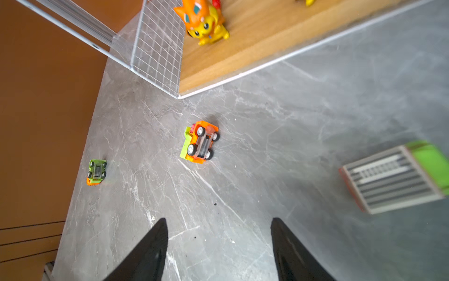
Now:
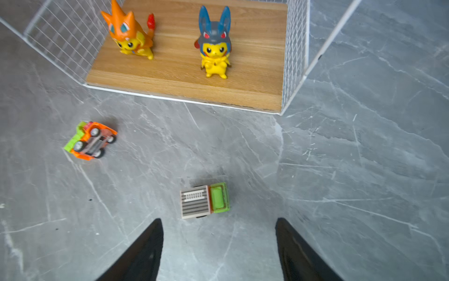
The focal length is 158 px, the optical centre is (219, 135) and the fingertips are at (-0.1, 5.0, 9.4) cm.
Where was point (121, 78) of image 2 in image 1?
[206, 72]
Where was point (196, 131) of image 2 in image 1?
[316, 85]
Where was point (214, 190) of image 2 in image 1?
[419, 152]
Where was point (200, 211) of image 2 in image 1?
[411, 194]
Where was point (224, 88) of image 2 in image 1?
[342, 3]
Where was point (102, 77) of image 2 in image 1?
[190, 82]
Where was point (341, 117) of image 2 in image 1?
out of view
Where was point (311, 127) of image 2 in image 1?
out of view
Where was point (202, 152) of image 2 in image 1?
[340, 109]
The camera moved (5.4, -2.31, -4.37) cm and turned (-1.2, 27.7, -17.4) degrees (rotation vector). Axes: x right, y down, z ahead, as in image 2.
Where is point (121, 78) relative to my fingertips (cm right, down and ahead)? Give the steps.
In image 1: (206, 72)
Lens distortion: small
With the camera's turn undone = (206, 72) rotated by (1.2, -27.7, 17.4) degrees = (145, 45)
Parallax in y = 45 − 78 = -33 px
Pixels from centre = 45 − 135 = -90 px
Depth = (focal length × move down − pixels from centre × move ahead) ÷ parallax = (158 × (-2.31) − (-90) × (-4.37)) ÷ (-33) = (-364.98 − 393.3) ÷ (-33) = -758.28 ÷ (-33) = 23.0 cm
Right of the camera ≈ -14.2 cm
Down from the camera ≈ -7.9 cm
Offset = (right, down, depth) − fingertips = (-14.2, -7.9, 23.0) − (-0.1, 5.0, 9.4) = (-14.1, -12.9, 13.6) cm
Between the fingers? no
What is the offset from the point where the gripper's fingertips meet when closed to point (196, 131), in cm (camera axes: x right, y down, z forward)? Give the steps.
In image 1: (316, 85)
Lens distortion: small
With the camera's turn undone = (316, 85) rotated by (1.2, -27.7, 17.4) degrees = (240, 106)
Parallax in x = 240 − 196 = 44 px
Pixels from centre = 240 − 219 = 21 px
Depth = (focal length × move right − pixels from centre × move ahead) ÷ parallax = (158 × 5.4 − 21 × (-4.37)) ÷ 44 = (853.2 − (-91.77)) ÷ 44 = 944.97 ÷ 44 = 21.5 cm
Right of the camera = (x − centre x) × depth ÷ focal length = (196 − 219) × 21.5 ÷ 158 = -3.1 cm
Down from the camera = (y − centre y) × depth ÷ focal length = (131 − 135) × 21.5 ÷ 158 = -0.5 cm
Offset = (right, down, depth) − fingertips = (-3.1, -0.5, 21.5) − (-0.1, 5.0, 9.4) = (-3.0, -5.5, 12.1) cm
Between the fingers? no
